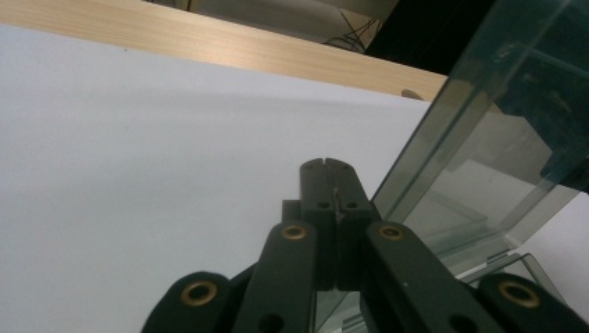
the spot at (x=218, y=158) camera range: 200 millimeters
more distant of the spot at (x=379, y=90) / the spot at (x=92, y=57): the spot at (x=379, y=90)
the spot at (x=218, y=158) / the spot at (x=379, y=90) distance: 270 millimeters
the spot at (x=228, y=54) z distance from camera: 300 millimeters
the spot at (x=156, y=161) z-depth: 179 millimeters
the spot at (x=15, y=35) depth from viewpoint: 185 millimeters
